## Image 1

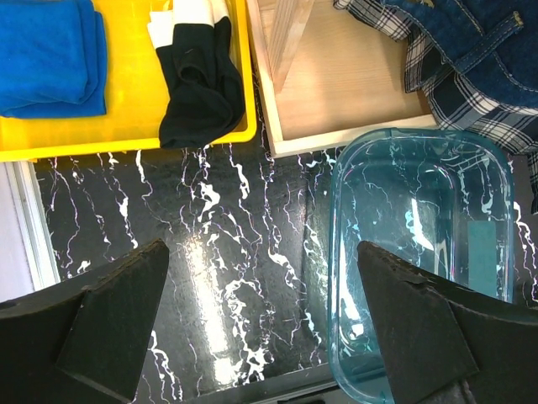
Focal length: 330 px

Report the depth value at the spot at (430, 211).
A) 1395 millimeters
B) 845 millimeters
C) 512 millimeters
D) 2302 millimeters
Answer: C
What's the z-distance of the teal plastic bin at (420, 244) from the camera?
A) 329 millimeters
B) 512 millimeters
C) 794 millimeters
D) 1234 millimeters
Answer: B
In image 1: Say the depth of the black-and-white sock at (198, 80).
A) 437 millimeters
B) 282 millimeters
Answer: A
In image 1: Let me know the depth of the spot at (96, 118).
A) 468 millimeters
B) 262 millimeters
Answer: A
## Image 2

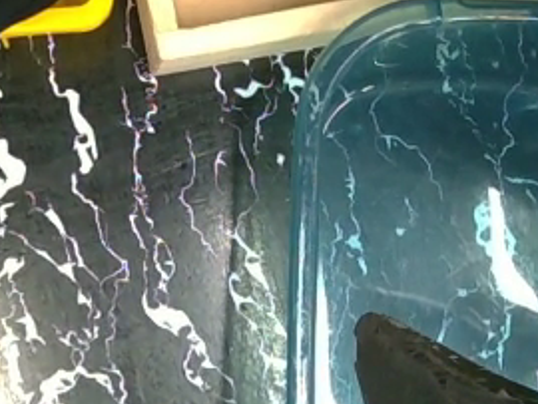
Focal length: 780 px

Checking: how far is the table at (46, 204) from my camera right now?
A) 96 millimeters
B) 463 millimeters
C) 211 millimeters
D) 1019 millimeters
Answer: B
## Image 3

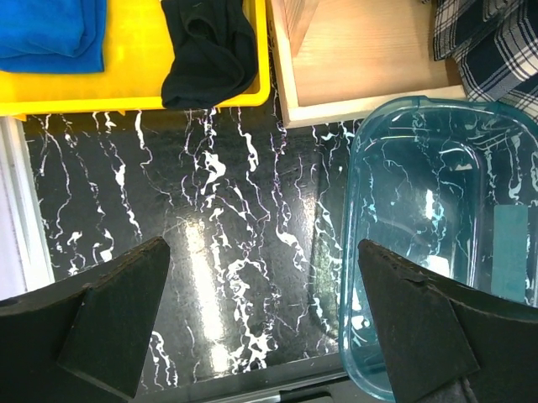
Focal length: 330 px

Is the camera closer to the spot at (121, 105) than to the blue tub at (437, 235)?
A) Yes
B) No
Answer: A
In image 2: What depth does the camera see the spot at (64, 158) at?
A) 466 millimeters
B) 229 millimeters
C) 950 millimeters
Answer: A
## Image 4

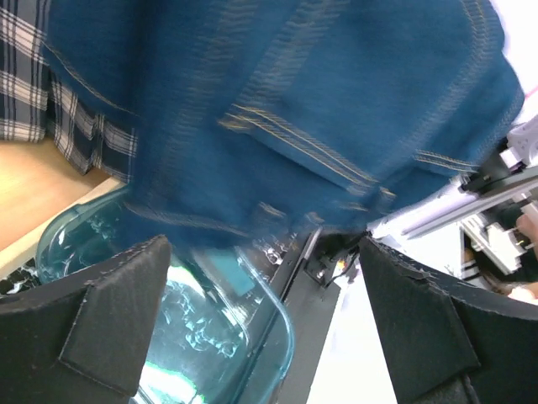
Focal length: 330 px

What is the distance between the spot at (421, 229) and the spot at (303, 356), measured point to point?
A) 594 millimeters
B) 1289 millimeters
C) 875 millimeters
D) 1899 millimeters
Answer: A
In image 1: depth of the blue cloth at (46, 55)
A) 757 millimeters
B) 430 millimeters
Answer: B
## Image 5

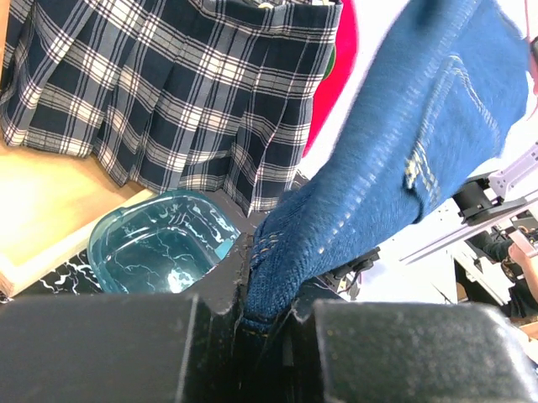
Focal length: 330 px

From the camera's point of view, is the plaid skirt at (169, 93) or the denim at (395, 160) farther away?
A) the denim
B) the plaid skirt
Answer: B
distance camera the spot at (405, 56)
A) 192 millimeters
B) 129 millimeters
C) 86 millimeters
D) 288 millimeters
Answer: B
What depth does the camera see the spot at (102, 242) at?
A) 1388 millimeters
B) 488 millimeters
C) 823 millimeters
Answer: B
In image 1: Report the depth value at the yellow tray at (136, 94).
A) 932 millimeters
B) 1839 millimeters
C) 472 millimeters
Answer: C
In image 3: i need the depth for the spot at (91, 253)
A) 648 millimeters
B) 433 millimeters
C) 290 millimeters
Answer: B
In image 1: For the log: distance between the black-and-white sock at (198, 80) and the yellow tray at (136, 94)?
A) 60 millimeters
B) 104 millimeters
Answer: B
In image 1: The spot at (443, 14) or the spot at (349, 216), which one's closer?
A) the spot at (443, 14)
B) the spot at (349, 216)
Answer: A
